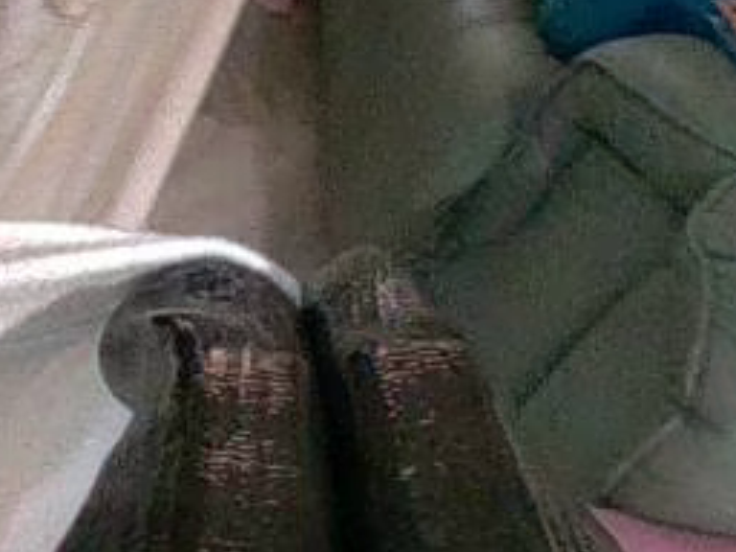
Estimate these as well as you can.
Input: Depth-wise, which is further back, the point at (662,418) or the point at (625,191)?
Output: the point at (625,191)
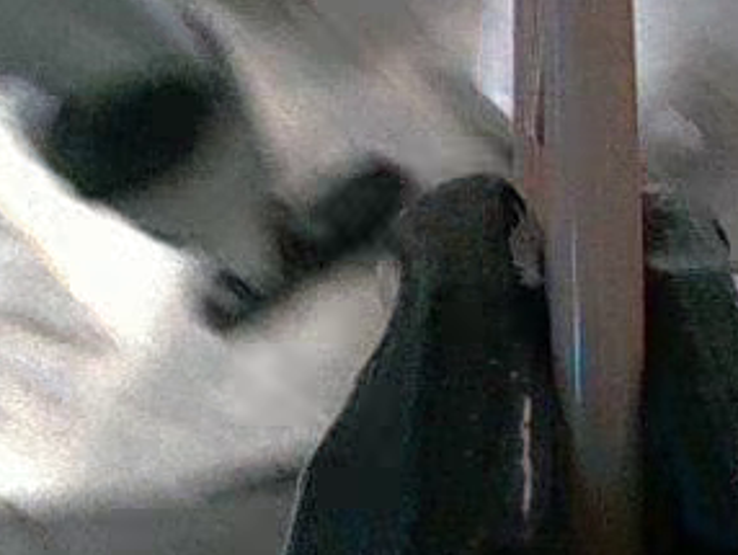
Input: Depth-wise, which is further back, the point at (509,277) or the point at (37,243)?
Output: the point at (37,243)
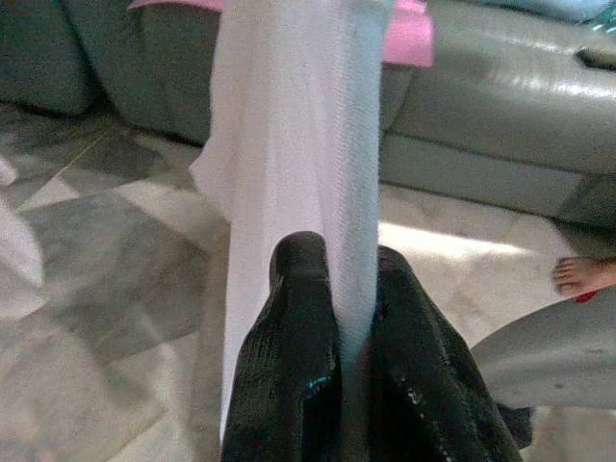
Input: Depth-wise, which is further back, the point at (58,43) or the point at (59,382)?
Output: the point at (58,43)
